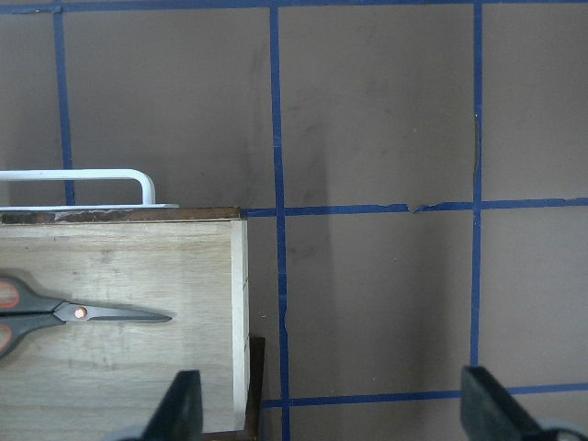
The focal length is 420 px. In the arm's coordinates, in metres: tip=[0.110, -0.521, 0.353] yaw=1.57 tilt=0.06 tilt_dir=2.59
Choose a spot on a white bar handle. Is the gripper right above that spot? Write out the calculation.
White bar handle: at (33, 176)
Going straight down, the gripper lands at: (298, 255)
Offset right in the image ≈ -0.236 m
Offset up in the image ≈ 0.092 m
Image right, in the arm's axes = (cos(yaw), sin(yaw)) = (cos(1.57), sin(1.57)) = (0.001, 1.000)
Image up, in the arm's axes = (-sin(yaw), cos(yaw)) = (-1.000, 0.001)
Move = offset right × image right + offset up × image up = -0.236 × (0.001, 1.000) + 0.092 × (-1.000, 0.001) = (-0.092, -0.236) m
Goal = tip + move = (0.110, -0.521) + (-0.092, -0.236) = (0.018, -0.757) m
Distance to move = √((-0.092)² + (-0.236)²) = 0.253 m
Lined up (within 0.02 m)? 0.253 ≥ 0.02, so no
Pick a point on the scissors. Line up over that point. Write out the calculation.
Scissors: at (28, 311)
Going straight down, the gripper lands at: (298, 255)
Offset right in the image ≈ -0.248 m
Offset up in the image ≈ -0.028 m
Image right, in the arm's axes = (cos(yaw), sin(yaw)) = (cos(1.57), sin(1.57)) = (0.001, 1.000)
Image up, in the arm's axes = (-sin(yaw), cos(yaw)) = (-1.000, 0.001)
Move = offset right × image right + offset up × image up = -0.248 × (0.001, 1.000) + (-0.028) × (-1.000, 0.001) = (0.028, -0.248) m
Goal = tip + move = (0.110, -0.521) + (0.028, -0.248) = (0.138, -0.769) m
Distance to move = √(0.028² + (-0.248)²) = 0.250 m
Lined up already (within 0.02 m)? 0.250 ≥ 0.02, so no
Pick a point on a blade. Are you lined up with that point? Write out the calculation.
Blade: at (70, 311)
Going straight down, the gripper lands at: (298, 255)
Offset right in the image ≈ -0.212 m
Offset up in the image ≈ -0.030 m
Image right, in the arm's axes = (cos(yaw), sin(yaw)) = (cos(1.57), sin(1.57)) = (0.001, 1.000)
Image up, in the arm's axes = (-sin(yaw), cos(yaw)) = (-1.000, 0.001)
Move = offset right × image right + offset up × image up = -0.212 × (0.001, 1.000) + (-0.030) × (-1.000, 0.001) = (0.030, -0.212) m
Goal = tip + move = (0.110, -0.521) + (0.030, -0.212) = (0.140, -0.733) m
Distance to move = √(0.030² + (-0.212)²) = 0.214 m
Lined up (within 0.02 m)? 0.214 ≥ 0.02, so no
